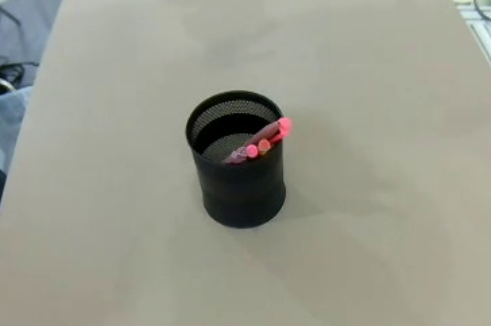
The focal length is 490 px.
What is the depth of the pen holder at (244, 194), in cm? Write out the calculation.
Physical span ≈ 12.3 cm
Edge pixels: (232, 92), (239, 226)
Apparent span = √((239 - 232)² + (226 - 92)²) = 134 px
Distance = focal length · physical span / apparent span = 490 · 12.3 / 134 = 45.0 cm
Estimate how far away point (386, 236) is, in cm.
43.4
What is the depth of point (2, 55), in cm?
233.2
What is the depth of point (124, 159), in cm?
52.9
